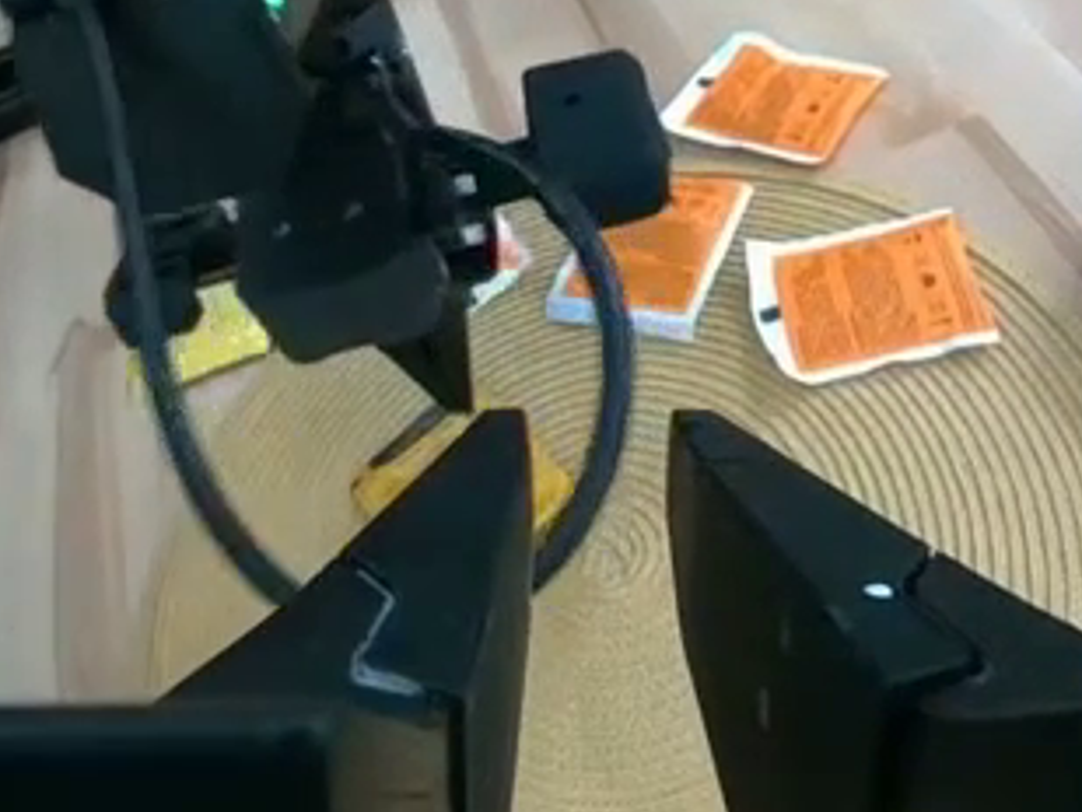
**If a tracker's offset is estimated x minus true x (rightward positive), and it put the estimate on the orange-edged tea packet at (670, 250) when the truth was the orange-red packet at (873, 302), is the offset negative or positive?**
Negative

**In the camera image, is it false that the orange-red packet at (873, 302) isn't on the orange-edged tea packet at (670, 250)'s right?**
Yes

